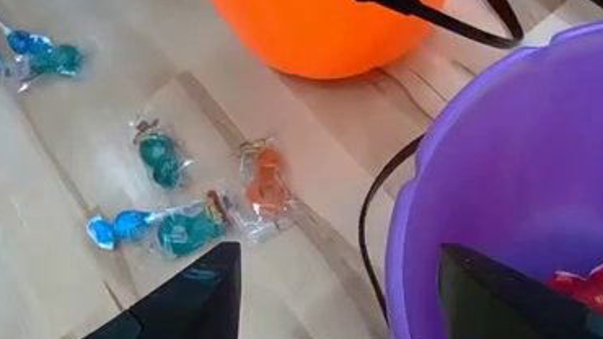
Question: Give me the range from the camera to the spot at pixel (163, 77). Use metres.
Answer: 0.399 metres.

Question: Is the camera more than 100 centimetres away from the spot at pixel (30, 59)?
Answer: No.

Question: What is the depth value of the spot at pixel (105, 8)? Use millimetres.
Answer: 442 millimetres.

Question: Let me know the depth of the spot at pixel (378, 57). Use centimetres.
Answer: 32.7 centimetres.

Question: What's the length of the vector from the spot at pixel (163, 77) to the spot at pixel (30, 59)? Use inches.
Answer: 4.8 inches.

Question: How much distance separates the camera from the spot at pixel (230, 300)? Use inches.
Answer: 3.6 inches.

